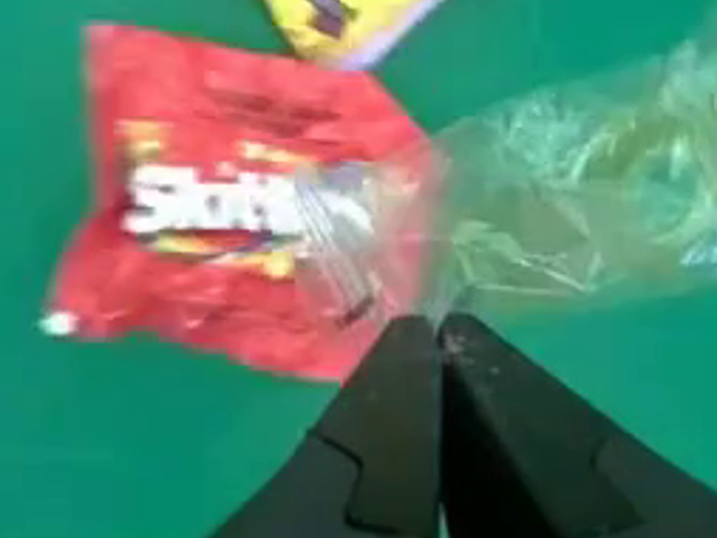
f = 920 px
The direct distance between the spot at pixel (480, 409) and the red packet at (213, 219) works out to 12.4 centimeters.
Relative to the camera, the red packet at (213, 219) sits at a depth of 19.6 centimeters.
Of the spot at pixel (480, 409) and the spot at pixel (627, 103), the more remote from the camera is the spot at pixel (627, 103).
